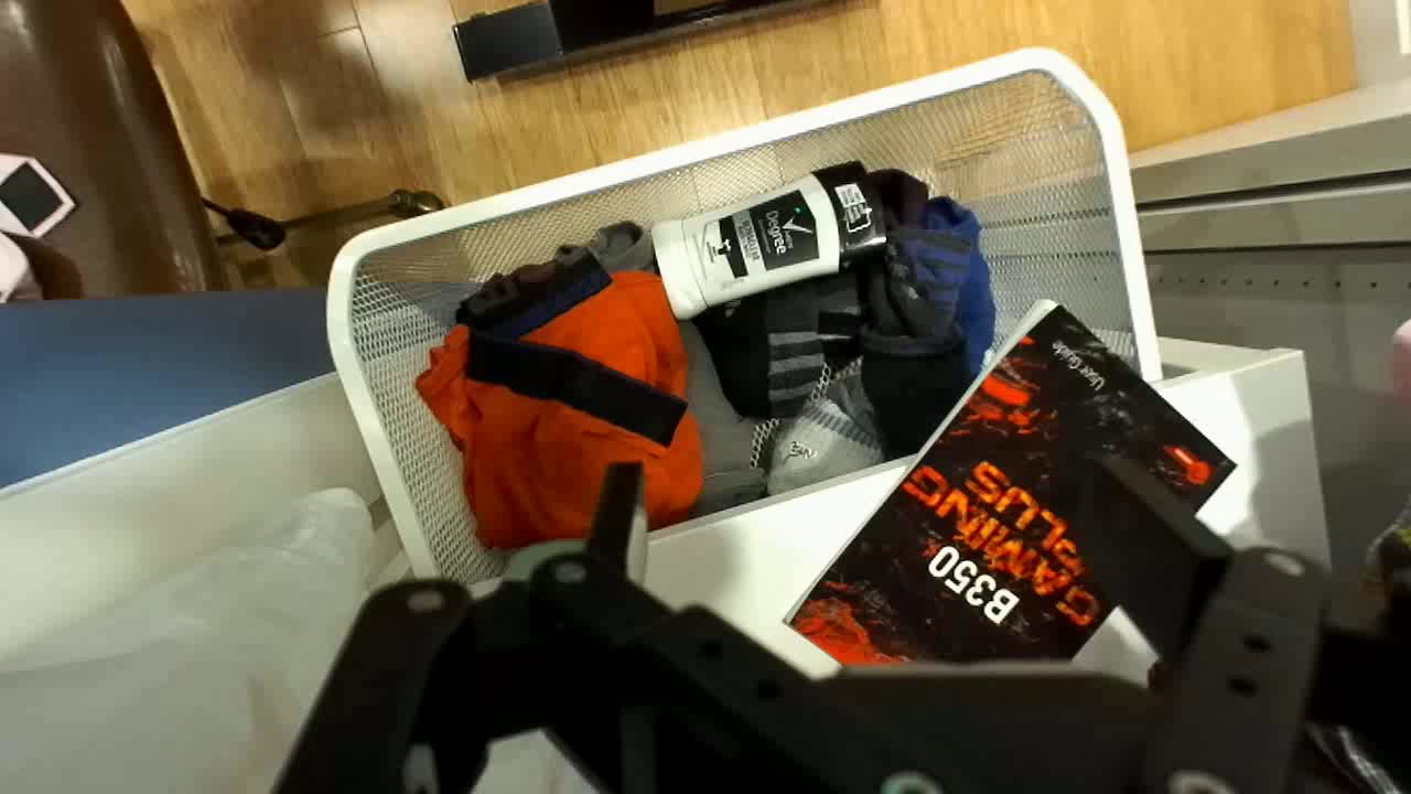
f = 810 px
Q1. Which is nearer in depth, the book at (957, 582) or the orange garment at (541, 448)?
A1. The book

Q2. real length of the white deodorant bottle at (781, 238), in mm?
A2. 145 mm

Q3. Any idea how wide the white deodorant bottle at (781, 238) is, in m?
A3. 0.060 m

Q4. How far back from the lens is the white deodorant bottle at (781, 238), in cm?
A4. 51.1 cm

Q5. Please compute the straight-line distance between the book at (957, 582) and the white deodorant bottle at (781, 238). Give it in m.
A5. 0.233 m

